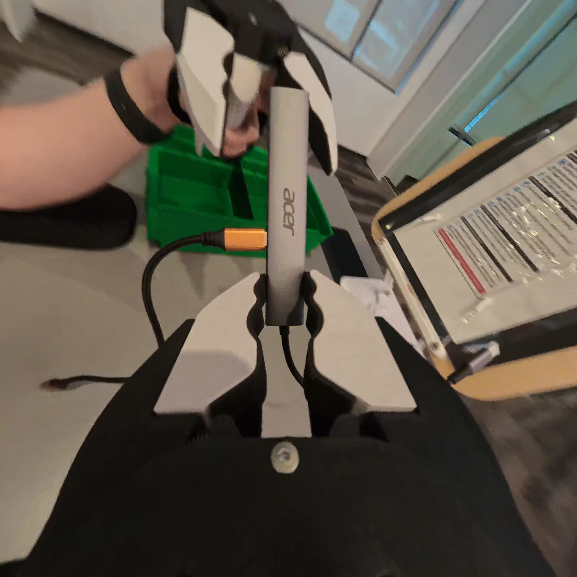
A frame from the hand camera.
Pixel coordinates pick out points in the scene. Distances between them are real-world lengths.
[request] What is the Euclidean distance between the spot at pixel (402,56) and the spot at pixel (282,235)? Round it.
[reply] roughly 358 cm
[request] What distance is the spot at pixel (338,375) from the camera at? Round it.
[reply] roughly 7 cm
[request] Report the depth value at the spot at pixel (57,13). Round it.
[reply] roughly 176 cm
